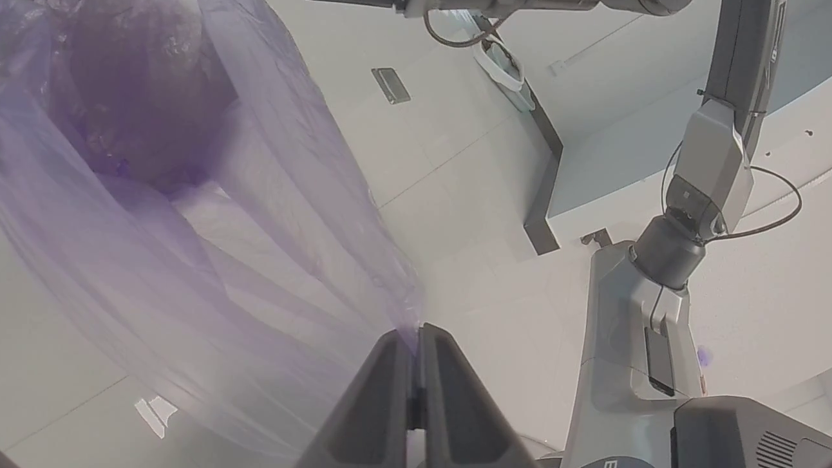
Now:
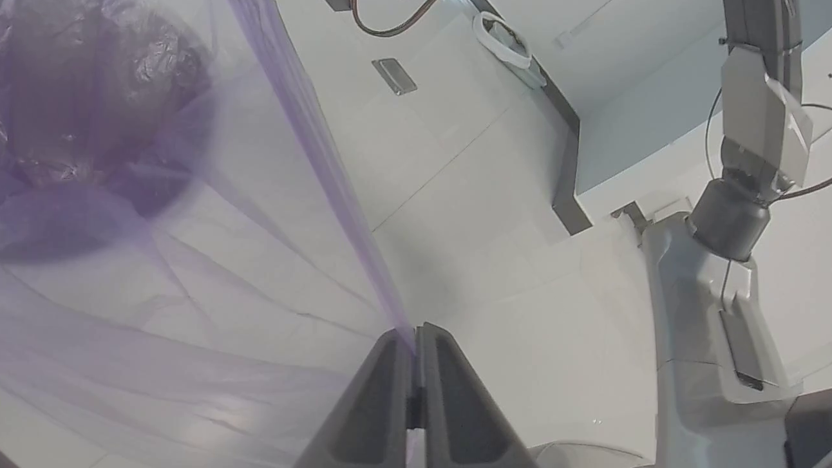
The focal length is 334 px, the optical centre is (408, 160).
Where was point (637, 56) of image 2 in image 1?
[626, 92]
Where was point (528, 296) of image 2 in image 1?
[489, 305]
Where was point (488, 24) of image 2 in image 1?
[486, 44]
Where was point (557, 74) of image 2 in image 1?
[547, 101]
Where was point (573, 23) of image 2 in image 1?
[568, 53]
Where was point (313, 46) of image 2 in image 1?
[319, 48]
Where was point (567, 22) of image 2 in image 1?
[562, 51]
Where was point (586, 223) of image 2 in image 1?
[554, 245]
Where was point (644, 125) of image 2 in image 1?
[621, 159]
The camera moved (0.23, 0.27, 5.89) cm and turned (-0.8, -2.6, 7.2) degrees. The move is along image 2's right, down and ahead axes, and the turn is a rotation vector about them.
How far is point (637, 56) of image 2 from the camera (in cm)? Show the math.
Match in image 1: (626, 92)
Lens distortion: too large to triangulate
Depth ≈ 162.9 cm
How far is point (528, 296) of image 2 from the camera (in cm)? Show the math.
Match in image 1: (489, 305)
Lens distortion: too large to triangulate
Depth ≈ 75.3 cm
